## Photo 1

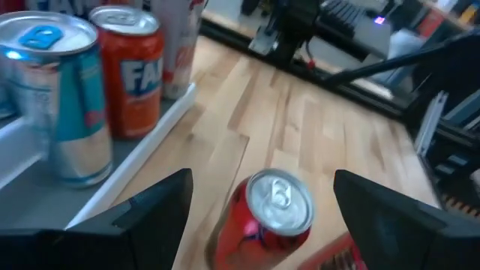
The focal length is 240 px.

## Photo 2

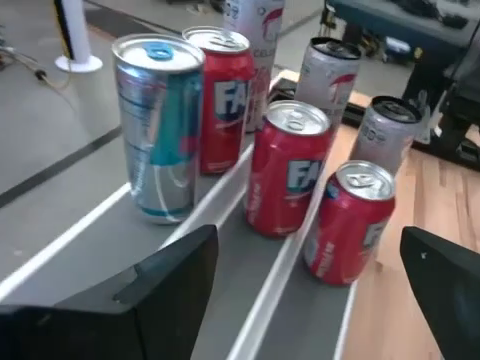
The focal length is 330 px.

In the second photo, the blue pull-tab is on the left.
